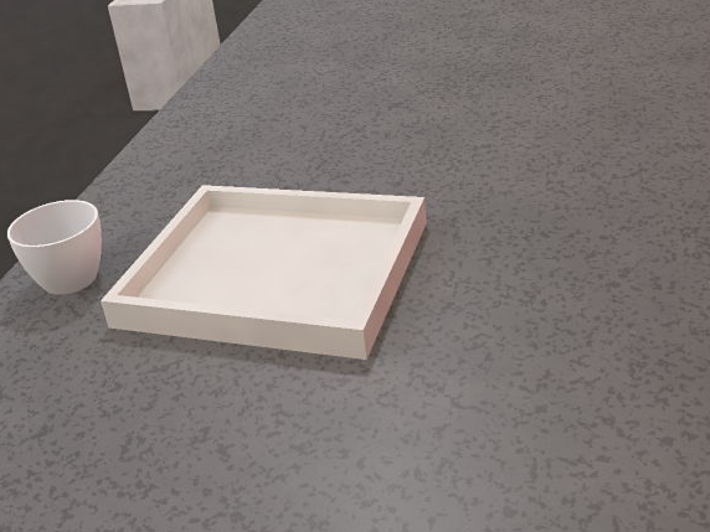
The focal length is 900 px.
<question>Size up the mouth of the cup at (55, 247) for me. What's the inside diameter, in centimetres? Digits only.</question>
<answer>6</answer>
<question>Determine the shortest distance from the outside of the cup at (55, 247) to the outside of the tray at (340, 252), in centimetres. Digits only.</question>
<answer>3</answer>
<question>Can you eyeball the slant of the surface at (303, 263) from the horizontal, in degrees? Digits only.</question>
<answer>0</answer>
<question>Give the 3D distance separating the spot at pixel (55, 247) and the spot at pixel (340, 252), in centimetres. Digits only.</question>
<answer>19</answer>
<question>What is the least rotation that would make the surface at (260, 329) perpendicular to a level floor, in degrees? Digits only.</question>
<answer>0</answer>
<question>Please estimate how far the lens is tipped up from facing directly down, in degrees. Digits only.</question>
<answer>57</answer>
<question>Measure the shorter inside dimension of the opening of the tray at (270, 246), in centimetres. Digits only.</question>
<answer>14</answer>
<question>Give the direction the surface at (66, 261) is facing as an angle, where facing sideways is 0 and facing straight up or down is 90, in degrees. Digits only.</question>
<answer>10</answer>
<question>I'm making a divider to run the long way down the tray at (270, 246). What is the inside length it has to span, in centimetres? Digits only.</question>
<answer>16</answer>
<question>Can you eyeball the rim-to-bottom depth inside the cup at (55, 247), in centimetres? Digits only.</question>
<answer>4</answer>
